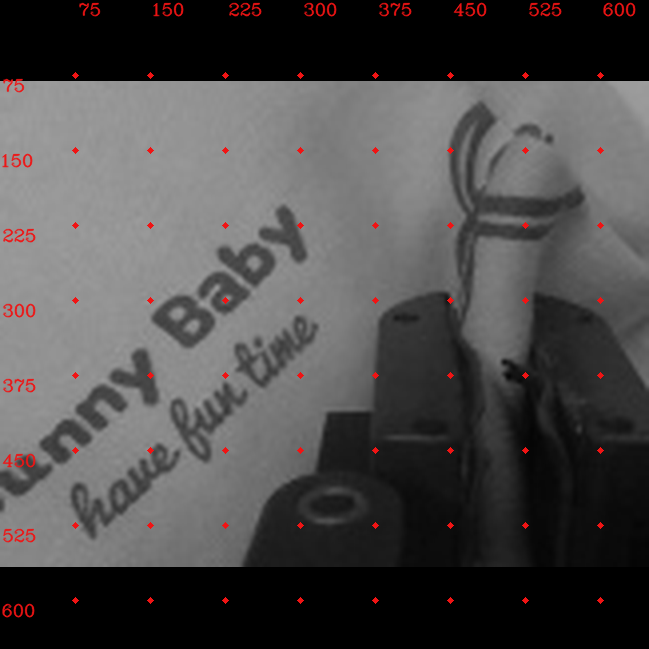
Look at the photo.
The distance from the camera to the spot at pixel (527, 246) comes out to 9.1 cm.
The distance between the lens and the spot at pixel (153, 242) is 9.1 cm.
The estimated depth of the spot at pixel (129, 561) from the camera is 8.7 cm.
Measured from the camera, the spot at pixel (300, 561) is 6.3 cm away.
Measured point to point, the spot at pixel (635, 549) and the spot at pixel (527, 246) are 3.4 cm apart.
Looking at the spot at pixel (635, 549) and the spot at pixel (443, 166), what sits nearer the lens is the spot at pixel (635, 549).
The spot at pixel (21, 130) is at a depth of 9.8 cm.
